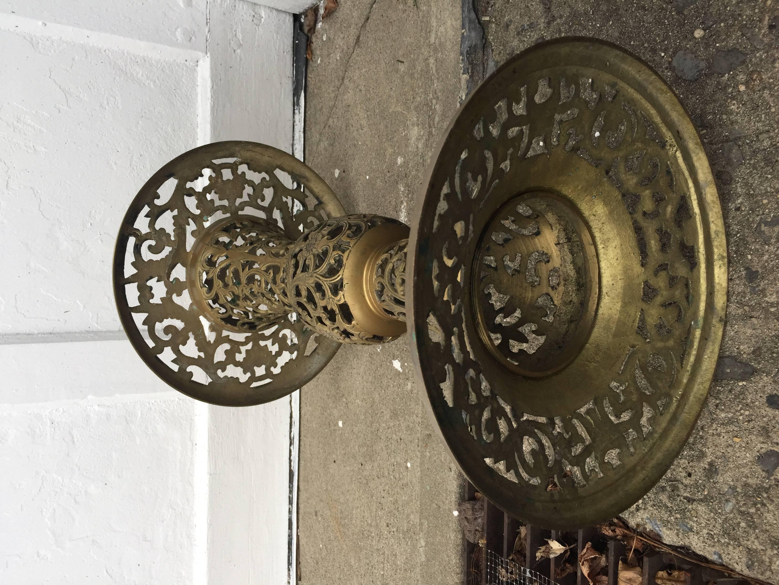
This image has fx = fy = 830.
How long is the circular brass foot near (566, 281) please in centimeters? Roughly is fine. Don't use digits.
Thirty-two centimetres.

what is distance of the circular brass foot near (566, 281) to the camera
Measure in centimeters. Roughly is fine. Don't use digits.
Fifty-nine centimetres.

